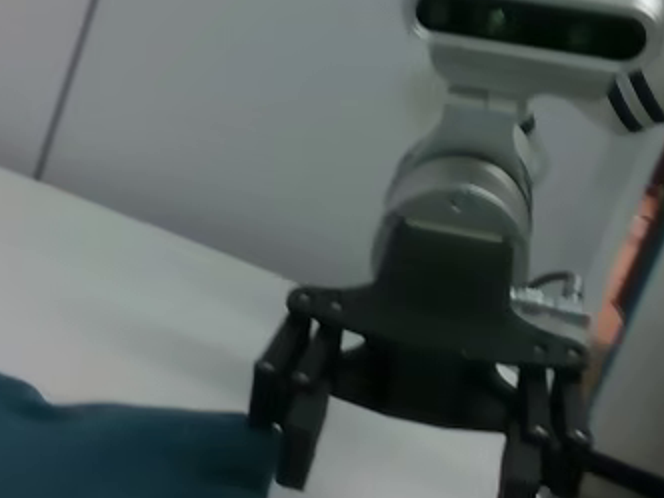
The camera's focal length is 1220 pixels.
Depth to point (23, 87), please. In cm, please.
Roughly 92.0 cm from the viewpoint.
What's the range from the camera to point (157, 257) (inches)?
Somewhere near 32.8 in.
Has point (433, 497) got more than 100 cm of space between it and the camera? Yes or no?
no
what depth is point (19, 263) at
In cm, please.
I'd estimate 71.6 cm.
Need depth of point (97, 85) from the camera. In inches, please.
Close to 36.0 in.
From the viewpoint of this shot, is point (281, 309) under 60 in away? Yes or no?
yes
